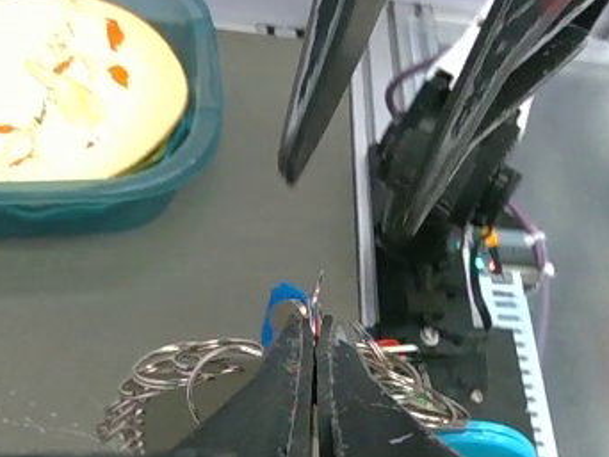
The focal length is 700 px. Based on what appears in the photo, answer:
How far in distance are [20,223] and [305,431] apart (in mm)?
461

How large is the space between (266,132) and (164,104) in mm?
97

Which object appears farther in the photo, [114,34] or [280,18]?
[280,18]

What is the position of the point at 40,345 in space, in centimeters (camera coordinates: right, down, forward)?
(-17.4, 7.8, 45.6)

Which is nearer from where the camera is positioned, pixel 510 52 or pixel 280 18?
pixel 510 52

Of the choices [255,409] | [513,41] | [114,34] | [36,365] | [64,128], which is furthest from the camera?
[114,34]

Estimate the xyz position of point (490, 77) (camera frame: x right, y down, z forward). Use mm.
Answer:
(37, -30, 139)

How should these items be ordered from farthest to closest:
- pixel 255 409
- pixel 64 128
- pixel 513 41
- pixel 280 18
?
pixel 280 18, pixel 64 128, pixel 513 41, pixel 255 409

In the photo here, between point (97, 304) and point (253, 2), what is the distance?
38.5cm

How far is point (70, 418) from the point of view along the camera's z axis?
0.43 metres

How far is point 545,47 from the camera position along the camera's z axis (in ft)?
0.57

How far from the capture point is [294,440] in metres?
0.08

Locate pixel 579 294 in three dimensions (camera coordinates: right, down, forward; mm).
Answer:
(215, 52, 539)

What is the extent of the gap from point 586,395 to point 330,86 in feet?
1.37

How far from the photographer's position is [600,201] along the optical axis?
0.60 m

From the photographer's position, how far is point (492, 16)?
0.14m

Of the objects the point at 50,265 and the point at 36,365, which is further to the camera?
the point at 50,265

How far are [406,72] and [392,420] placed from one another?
591 millimetres

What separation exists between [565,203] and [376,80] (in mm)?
206

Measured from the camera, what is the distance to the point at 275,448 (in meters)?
0.08

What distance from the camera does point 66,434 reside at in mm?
424

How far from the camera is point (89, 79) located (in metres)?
0.56

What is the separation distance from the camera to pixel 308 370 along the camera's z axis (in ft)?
0.36
